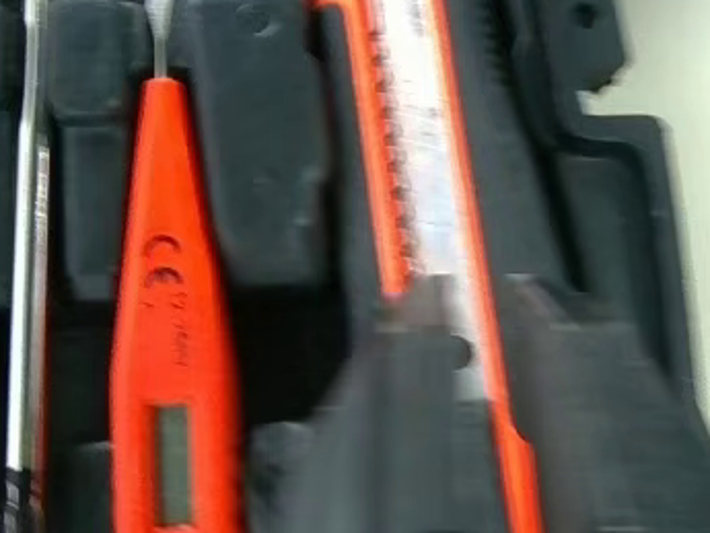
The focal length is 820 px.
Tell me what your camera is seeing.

My gripper's dark fingers are over a black molded case that holds an orange tester with a small display window, a long orange-edged tool with a metal strip, and a thin shiny metal rod.

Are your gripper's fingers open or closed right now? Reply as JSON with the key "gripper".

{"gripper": "open"}

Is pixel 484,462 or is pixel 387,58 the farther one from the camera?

pixel 387,58

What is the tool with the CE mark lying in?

It is lying in a black molded tool case.

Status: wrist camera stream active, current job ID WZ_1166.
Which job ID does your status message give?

The job ID is WZ_1166.

